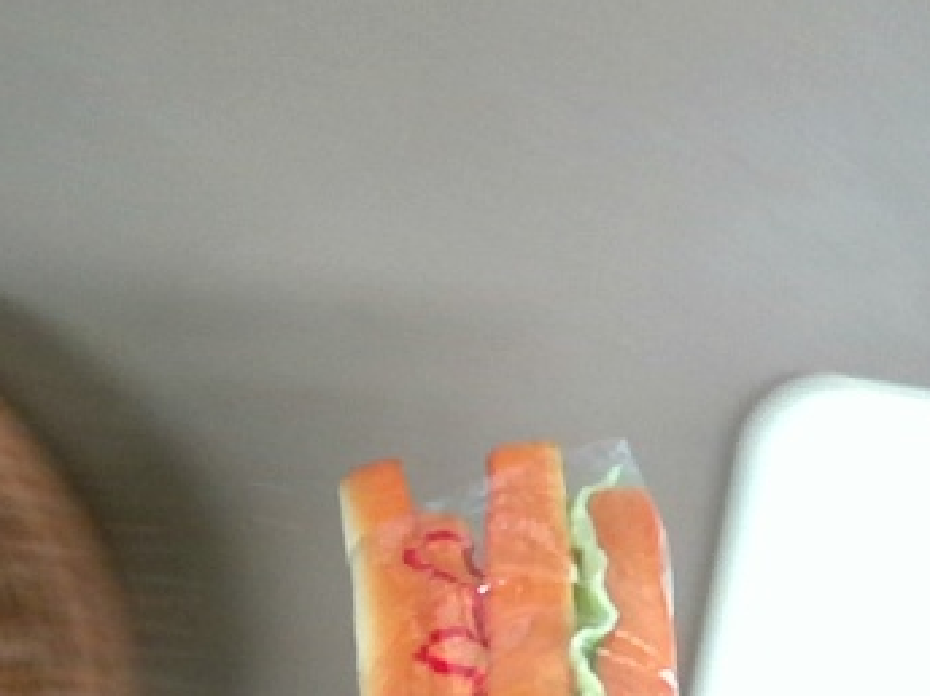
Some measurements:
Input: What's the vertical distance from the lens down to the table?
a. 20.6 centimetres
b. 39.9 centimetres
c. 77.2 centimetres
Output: b
